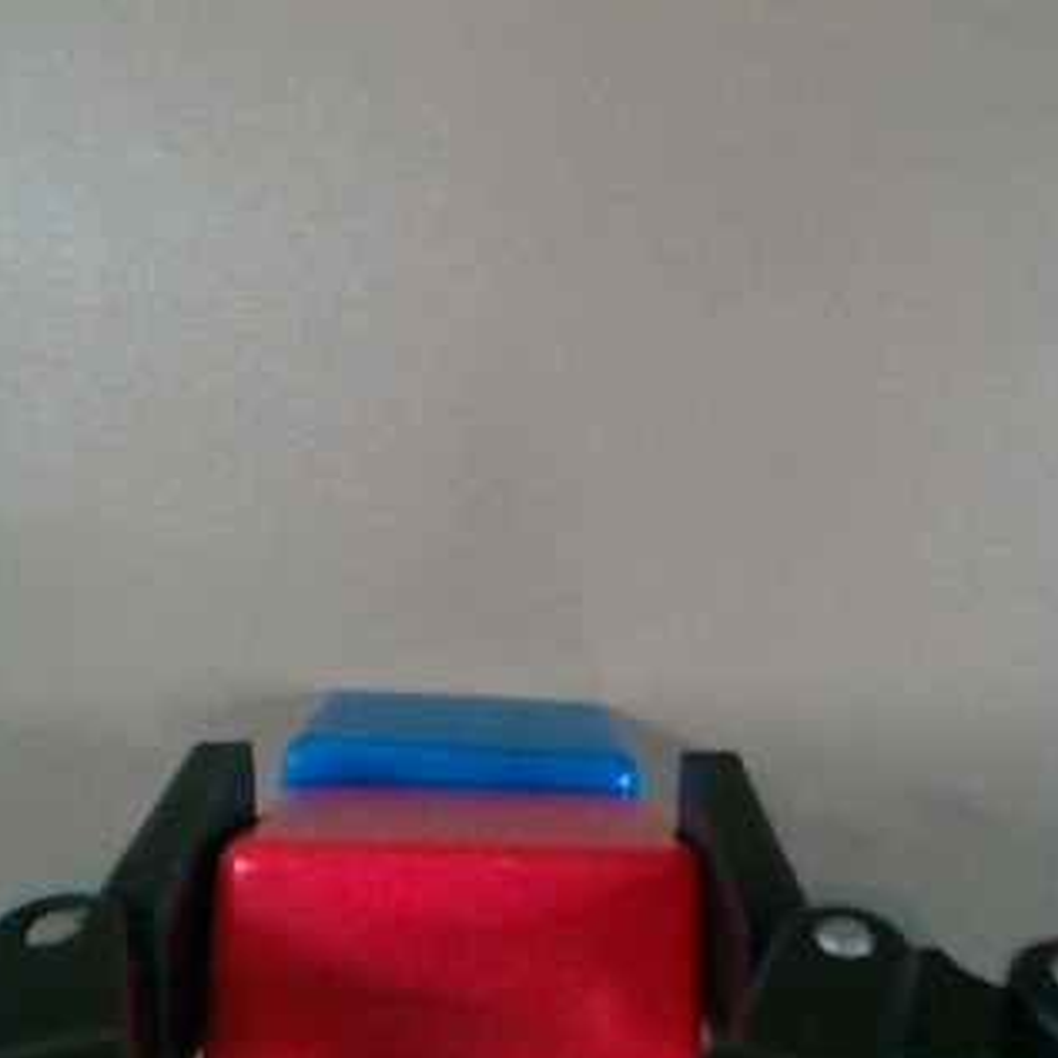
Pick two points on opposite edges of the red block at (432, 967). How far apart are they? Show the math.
Real size ~ 4.9 cm
Endpoints: (212, 967), (698, 967)
Apparent size = 698 - 212 = 486 px
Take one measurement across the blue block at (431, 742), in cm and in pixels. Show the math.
Real size ~ 4.6 cm
Endpoints: (293, 740), (628, 747)
Apparent size = sqrt((628 - 293)**2 + (747 - 740)**2) = 335 px
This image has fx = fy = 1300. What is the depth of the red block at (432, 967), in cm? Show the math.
Distance from the camera = focal length * real size / apparent size = 1300 * 4.9 / 486 = 13.1 cm
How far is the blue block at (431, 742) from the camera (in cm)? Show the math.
Distance from the camera = focal length * real size / apparent size = 1300 * 4.6 / 335 = 17.9 cm
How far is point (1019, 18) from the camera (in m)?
0.244
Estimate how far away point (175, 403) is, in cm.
23.1
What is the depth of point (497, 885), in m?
0.132
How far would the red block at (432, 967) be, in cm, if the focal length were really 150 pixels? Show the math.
Distance from the camera = focal length * real size / apparent size = 150 * 4.9 / 486 = 1.5 cm
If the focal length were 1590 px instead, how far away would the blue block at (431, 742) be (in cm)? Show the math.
Distance from the camera = focal length * real size / apparent size = 1590 * 4.6 / 335 = 21.8 cm
